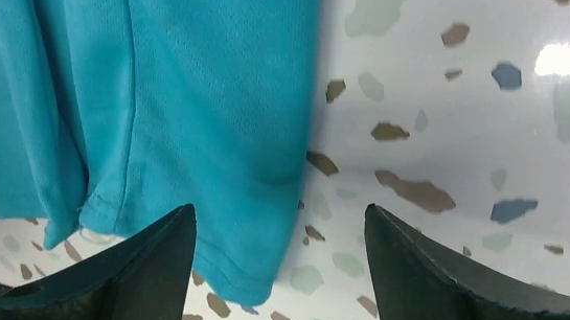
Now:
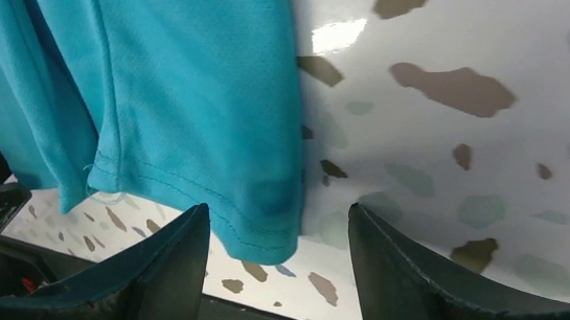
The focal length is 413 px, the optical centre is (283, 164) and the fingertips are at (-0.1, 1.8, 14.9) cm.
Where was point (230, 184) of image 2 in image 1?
[223, 235]
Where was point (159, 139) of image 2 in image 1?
[162, 192]
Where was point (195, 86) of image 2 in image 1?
[207, 153]
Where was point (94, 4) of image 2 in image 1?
[131, 78]
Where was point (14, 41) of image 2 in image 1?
[38, 95]
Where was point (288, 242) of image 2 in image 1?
[270, 288]
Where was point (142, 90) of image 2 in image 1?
[157, 151]
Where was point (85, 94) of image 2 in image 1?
[89, 142]
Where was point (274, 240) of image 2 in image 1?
[260, 286]
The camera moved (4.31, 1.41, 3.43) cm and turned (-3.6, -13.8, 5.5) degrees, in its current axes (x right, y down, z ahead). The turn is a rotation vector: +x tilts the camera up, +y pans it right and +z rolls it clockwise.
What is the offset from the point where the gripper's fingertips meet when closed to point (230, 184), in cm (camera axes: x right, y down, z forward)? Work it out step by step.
In image 1: (223, 235)
Lens distortion: small
Without the rotation = (223, 235) rotated by (3.6, 13.8, -5.5) degrees = (329, 209)
Shift in x = 329 - 230 = 99 px
Pixels from centre = 329 - 283 = 46 px
Depth = (focal length × move right - pixels from centre × move ahead) / shift = (413 × 4.31 - 46 × 3.43) / 99 = (1780.03 - 157.78) / 99 = 1622.25 / 99 = 16.4 cm
Right of the camera = (x - centre x) × depth / focal length = (230 - 283) × 16.4 / 413 = -2.1 cm
Down from the camera = (y - centre y) × depth / focal length = (184 - 164) × 16.4 / 413 = 0.8 cm
From the fingertips = (right, down, depth) - fingertips = (-2.1, 0.8, 16.4) - (-0.1, 1.8, 14.9) = (-2.0, -1.0, 1.5) cm
Would the fingertips close on that exact spot? no
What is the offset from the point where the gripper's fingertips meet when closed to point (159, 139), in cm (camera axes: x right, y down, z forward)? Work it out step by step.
In image 1: (162, 192)
Lens distortion: small
Without the rotation = (162, 192) rotated by (3.6, 13.8, -5.5) degrees = (267, 172)
Shift in x = 267 - 159 = 108 px
Pixels from centre = 267 - 283 = -16 px
Depth = (focal length × move right - pixels from centre × move ahead) / shift = (413 × 4.31 - (-16) × 3.43) / 108 = (1780.03 - (-54.88)) / 108 = 1834.91 / 108 = 17.0 cm
Right of the camera = (x - centre x) × depth / focal length = (159 - 283) × 17.0 / 413 = -5.1 cm
Down from the camera = (y - centre y) × depth / focal length = (139 - 164) × 17.0 / 413 = -1.0 cm
From the fingertips = (right, down, depth) - fingertips = (-5.1, -1.0, 17.0) - (-0.1, 1.8, 14.9) = (-5.0, -2.8, 2.1) cm
Would the fingertips close on that exact spot? no
